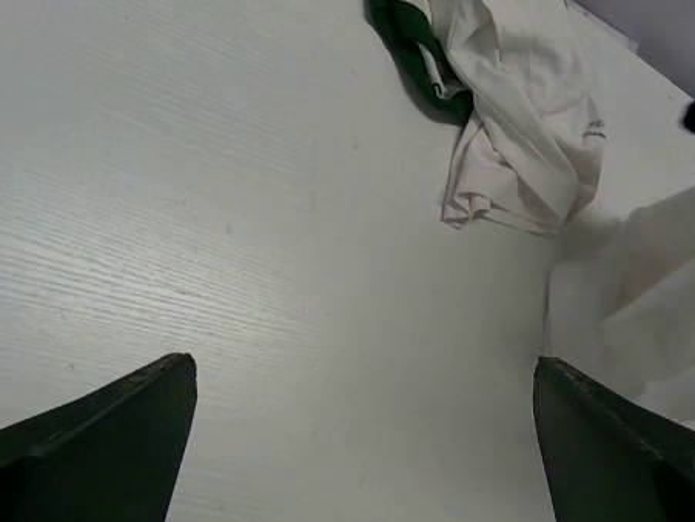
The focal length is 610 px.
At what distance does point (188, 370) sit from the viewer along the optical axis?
15.0 cm

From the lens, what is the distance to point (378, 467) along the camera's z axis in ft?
1.34

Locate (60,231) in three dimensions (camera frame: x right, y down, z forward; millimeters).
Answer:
(-159, -16, 347)

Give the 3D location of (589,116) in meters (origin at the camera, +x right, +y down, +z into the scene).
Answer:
(0.205, -0.123, 0.509)

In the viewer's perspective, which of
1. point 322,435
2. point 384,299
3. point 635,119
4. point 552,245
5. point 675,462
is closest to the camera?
point 675,462

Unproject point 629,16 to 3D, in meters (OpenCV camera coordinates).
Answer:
(0.305, -0.264, 0.650)

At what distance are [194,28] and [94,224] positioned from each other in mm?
150

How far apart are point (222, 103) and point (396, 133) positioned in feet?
0.45

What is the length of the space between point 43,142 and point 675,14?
0.62 metres

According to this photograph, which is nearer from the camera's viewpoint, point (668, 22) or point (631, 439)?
point (631, 439)

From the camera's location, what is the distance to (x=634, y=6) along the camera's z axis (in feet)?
2.09

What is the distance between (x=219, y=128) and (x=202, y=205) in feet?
0.18

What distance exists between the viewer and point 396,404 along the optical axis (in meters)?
0.43

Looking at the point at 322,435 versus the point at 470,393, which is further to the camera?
the point at 470,393

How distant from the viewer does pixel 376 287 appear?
438mm

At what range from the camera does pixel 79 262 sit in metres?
0.35

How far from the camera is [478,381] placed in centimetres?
46.6

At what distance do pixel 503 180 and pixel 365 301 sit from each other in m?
0.17

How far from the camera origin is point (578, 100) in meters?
0.49

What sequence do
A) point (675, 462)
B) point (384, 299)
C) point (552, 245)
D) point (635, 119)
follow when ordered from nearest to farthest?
point (675, 462)
point (384, 299)
point (552, 245)
point (635, 119)

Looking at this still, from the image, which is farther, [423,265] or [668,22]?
[668,22]

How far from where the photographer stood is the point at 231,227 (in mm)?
396

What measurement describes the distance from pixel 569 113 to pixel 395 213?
0.570 feet
